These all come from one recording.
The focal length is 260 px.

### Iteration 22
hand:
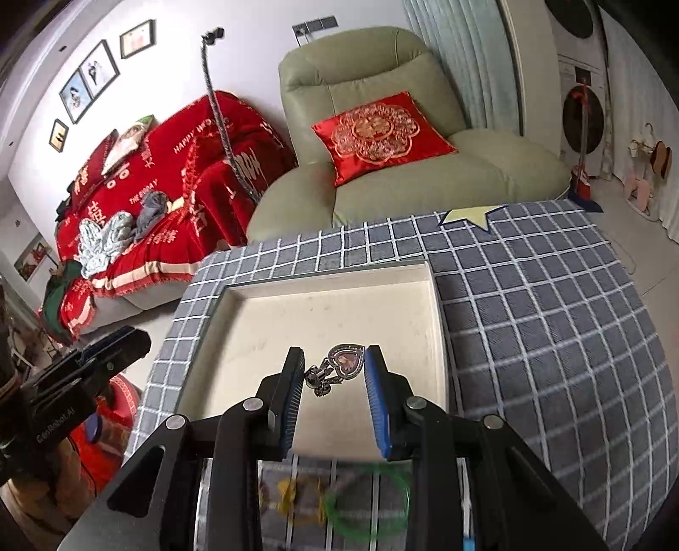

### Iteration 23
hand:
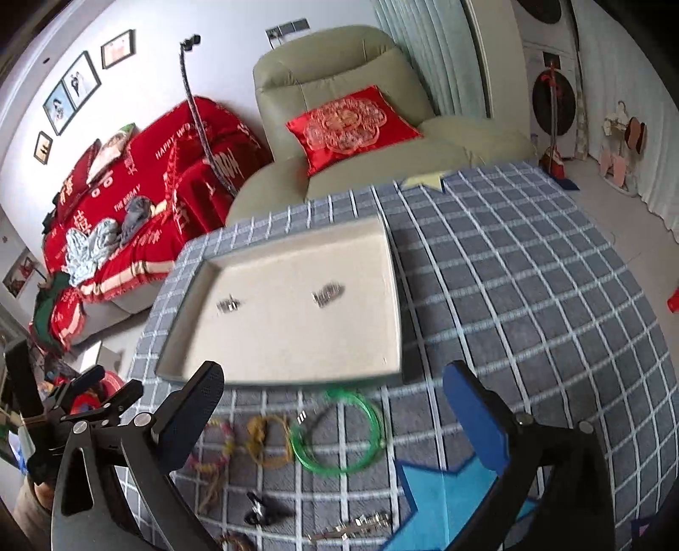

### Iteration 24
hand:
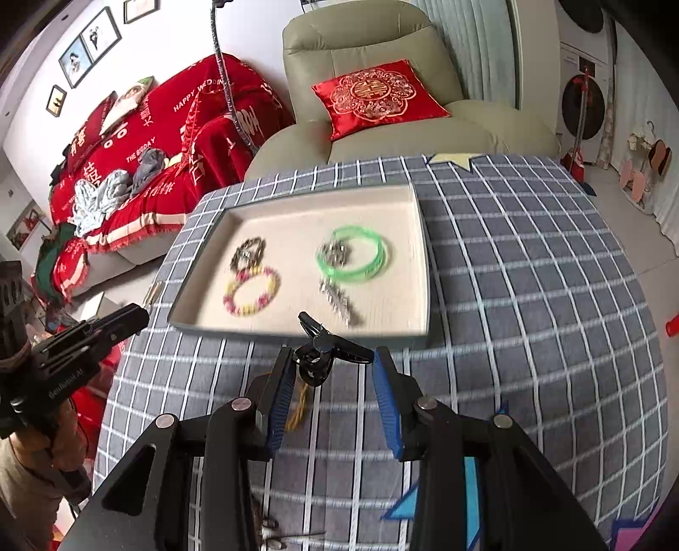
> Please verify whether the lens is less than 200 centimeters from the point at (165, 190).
yes
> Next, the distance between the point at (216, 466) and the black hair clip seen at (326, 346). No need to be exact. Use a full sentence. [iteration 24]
In the real scene, the point at (216, 466) and the black hair clip seen at (326, 346) are separated by 8 centimeters, point to point.
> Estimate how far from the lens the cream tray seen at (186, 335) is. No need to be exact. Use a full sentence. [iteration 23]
The scene depth at the cream tray seen at (186, 335) is 32 centimeters.
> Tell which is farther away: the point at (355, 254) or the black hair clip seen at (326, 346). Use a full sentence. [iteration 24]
Between the point at (355, 254) and the black hair clip seen at (326, 346), the object deeper in the scene is the point at (355, 254).
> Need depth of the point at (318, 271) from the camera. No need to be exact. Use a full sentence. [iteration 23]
The estimated depth of the point at (318, 271) from the camera is 33 centimeters.
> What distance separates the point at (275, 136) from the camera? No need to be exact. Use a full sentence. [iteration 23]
The camera is separated from the point at (275, 136) by 102 centimeters.
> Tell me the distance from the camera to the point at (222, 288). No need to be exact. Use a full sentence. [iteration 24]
The camera is separated from the point at (222, 288) by 32 centimeters.
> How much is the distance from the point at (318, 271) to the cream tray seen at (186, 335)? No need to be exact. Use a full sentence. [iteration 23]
The straight-line distance between the point at (318, 271) and the cream tray seen at (186, 335) is 21 centimeters.
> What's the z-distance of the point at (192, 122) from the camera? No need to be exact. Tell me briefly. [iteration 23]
The point at (192, 122) is at a depth of 110 centimeters.
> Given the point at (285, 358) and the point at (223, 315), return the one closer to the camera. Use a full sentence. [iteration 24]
Comparing the point at (285, 358) and the point at (223, 315), the smaller distance from the camera belongs to the point at (285, 358).
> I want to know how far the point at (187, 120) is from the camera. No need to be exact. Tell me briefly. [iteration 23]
The scene depth at the point at (187, 120) is 109 centimeters.
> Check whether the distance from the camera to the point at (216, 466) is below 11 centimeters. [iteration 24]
yes
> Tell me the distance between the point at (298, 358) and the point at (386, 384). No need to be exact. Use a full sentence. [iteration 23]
Between the point at (298, 358) and the point at (386, 384), the distance is 9 centimeters.
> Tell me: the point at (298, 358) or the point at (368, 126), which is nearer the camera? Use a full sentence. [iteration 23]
Comparing the point at (298, 358) and the point at (368, 126), the smaller distance from the camera belongs to the point at (298, 358).
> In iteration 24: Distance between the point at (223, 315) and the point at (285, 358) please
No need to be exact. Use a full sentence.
The Euclidean distance from the point at (223, 315) to the point at (285, 358) measures 22 centimeters.
